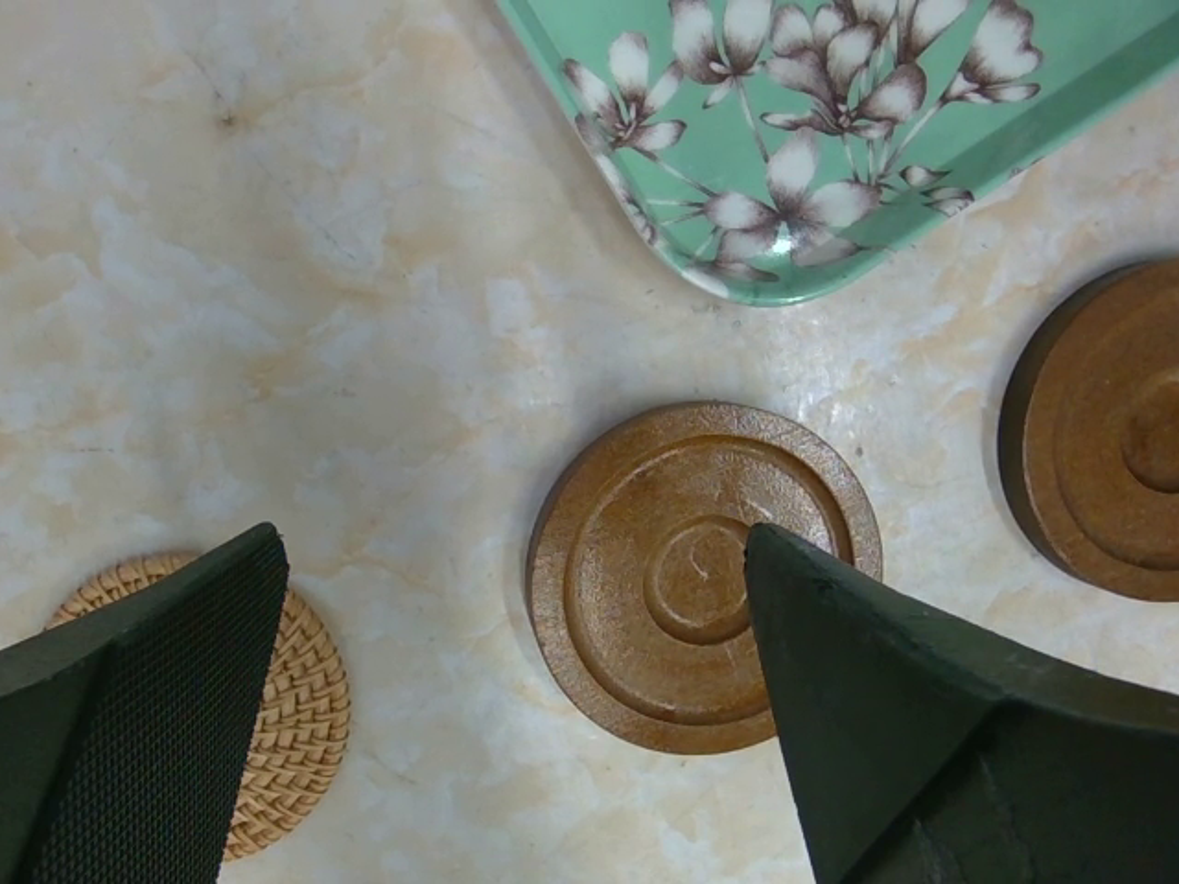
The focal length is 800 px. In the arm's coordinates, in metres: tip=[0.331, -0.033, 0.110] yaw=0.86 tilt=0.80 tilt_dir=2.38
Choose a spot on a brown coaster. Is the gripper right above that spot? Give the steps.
Brown coaster: at (710, 468)
Where the gripper would land: (497, 484)
Error right in the picture ~ 0.063 m
Error up in the picture ~ 0.005 m
Picture right, in the arm's axes = (cos(yaw), sin(yaw)) = (cos(0.86), sin(0.86)) = (0.652, 0.758)
Picture up, in the arm's axes = (-sin(yaw), cos(yaw)) = (-0.758, 0.652)
Move = error right * picture right + error up * picture up = 0.063 * (0.652, 0.758) + 0.005 * (-0.758, 0.652) = (0.037, 0.051) m
Goal = tip + move = (0.331, -0.033) + (0.037, 0.051) = (0.368, 0.018) m
Length of the move = sqrt(0.037**2 + 0.051**2) = 0.063 m
Lined up (within 0.02 m)? 0.063 >= 0.02, so no
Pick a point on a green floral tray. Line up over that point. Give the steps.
Green floral tray: at (796, 127)
Where the gripper would land: (497, 484)
Error right in the picture ~ 0.087 m
Error up in the picture ~ 0.105 m
Picture right, in the arm's axes = (cos(yaw), sin(yaw)) = (cos(0.86), sin(0.86)) = (0.652, 0.758)
Picture up, in the arm's axes = (-sin(yaw), cos(yaw)) = (-0.758, 0.652)
Move = error right * picture right + error up * picture up = 0.087 * (0.652, 0.758) + 0.105 * (-0.758, 0.652) = (-0.023, 0.134) m
Goal = tip + move = (0.331, -0.033) + (-0.023, 0.134) = (0.308, 0.101) m
Length of the move = sqrt((-0.023)**2 + 0.134**2) = 0.136 m
Lined up before the move (within 0.02 m)? 0.136 >= 0.02, so no
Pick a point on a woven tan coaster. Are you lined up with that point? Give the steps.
Woven tan coaster: at (303, 719)
Where the gripper would land: (497, 484)
Error right in the picture ~ -0.059 m
Error up in the picture ~ -0.072 m
Picture right, in the arm's axes = (cos(yaw), sin(yaw)) = (cos(0.86), sin(0.86)) = (0.652, 0.758)
Picture up, in the arm's axes = (-sin(yaw), cos(yaw)) = (-0.758, 0.652)
Move = error right * picture right + error up * picture up = -0.059 * (0.652, 0.758) + (-0.072) * (-0.758, 0.652) = (0.016, -0.092) m
Goal = tip + move = (0.331, -0.033) + (0.016, -0.092) = (0.347, -0.125) m
Length of the move = sqrt(0.016**2 + (-0.092)**2) = 0.093 m
Lined up (within 0.02 m)? 0.093 >= 0.02, so no
